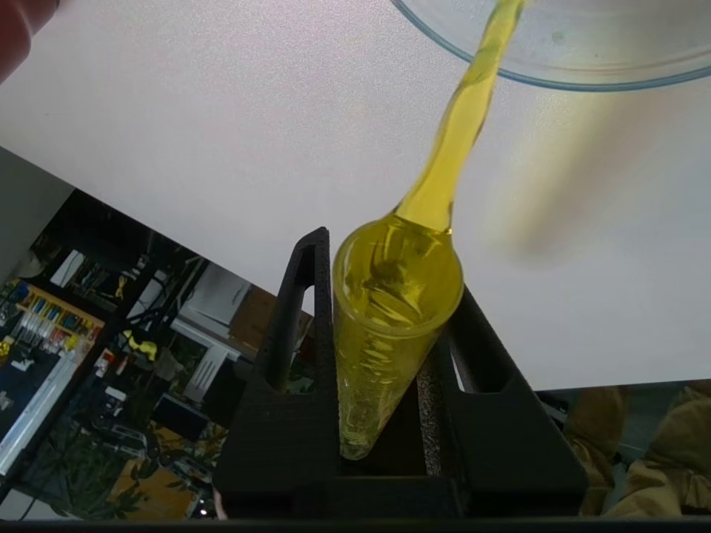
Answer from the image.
Comparing how far point <661, 300> and point <103, 486> are from the camera, the farther is point <103, 486>.
The distance from the camera to point <638, 41> is 0.3 ft.
From the viewpoint of this photo, point <1, 443> is 9.6 ft away.
From where the picture was taken, point <175, 355> is about 9.1 ft away.
Taking depth into account, point <661, 300> and point <1, 443> are 12.4 ft apart.
